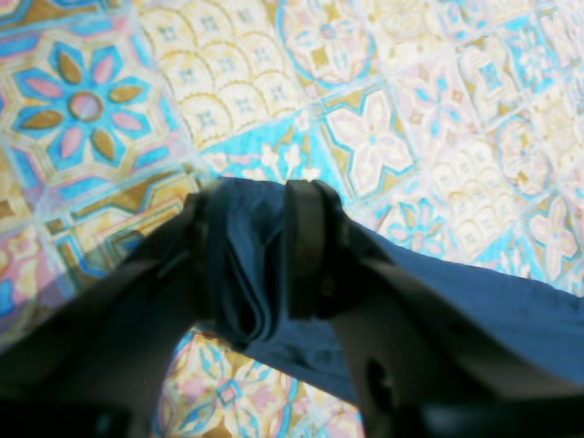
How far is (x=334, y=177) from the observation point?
241mm

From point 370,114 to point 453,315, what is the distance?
0.739 ft

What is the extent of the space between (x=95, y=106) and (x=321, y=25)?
0.175 metres

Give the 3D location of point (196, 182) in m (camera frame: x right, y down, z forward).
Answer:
(-0.057, -0.021, 0.192)

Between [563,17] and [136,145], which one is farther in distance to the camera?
[563,17]

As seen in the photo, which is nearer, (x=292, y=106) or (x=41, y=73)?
(x=41, y=73)

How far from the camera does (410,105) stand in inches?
11.39

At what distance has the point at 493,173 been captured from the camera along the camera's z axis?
12.99 inches

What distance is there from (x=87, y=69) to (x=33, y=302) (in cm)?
12.5

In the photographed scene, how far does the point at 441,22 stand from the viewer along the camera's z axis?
1.061 feet

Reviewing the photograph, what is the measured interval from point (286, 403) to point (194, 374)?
62 millimetres

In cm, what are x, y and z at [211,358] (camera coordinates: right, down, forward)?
(-4.6, 7.9, 18.3)

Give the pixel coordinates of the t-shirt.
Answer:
[479, 303]

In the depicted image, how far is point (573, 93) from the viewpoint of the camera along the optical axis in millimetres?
424

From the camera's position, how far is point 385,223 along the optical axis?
25.8 cm

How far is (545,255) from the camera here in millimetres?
350

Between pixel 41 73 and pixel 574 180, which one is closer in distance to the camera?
pixel 41 73

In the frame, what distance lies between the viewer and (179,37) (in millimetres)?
200
